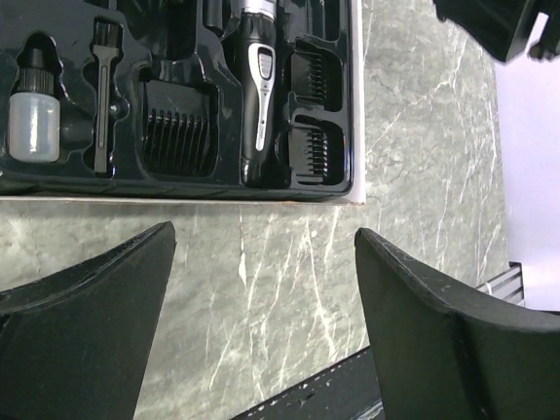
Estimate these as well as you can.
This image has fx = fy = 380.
Query: In an upside-down mirrored copy of this picture, flipped only top to bottom, which half holds the small bottle @ (34,107): left or right?
(A) right (B) left
Result: B
Query: In 'from the camera, the black-and-silver hair clipper is on the ___ of the small bottle @ (34,107)', which option is incorrect, left or right?
(A) right (B) left
Result: B
Query: With only the camera's flash as light, would the black-and-silver hair clipper receive less flash light than the small bottle @ (34,107)?
(A) yes (B) no
Result: A
Query: Would the black-and-silver hair clipper need a longer hook than the small bottle @ (34,107) to pull it in to the camera?
(A) yes (B) no
Result: A
